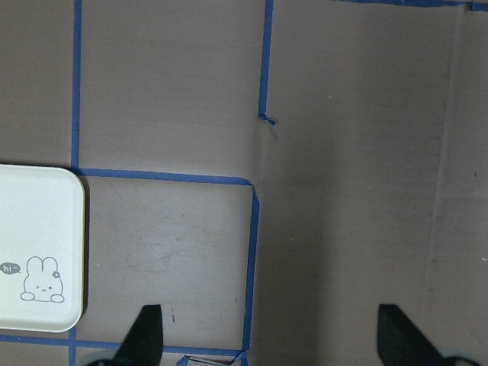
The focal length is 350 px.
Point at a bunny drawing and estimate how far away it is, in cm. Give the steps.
Position in the image: (43, 285)
Opposite edges: (42, 301), (44, 259)
Size in the image = √((44 − 42)² + (301 − 259)²) = 42 px
True size ≈ 6.0 cm
Distance from the camera = focal length × true size ÷ size in the image = 350 × 6.0 ÷ 42 = 50.0 cm
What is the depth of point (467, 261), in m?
0.481
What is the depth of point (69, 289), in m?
0.481
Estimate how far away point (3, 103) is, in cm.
45.9
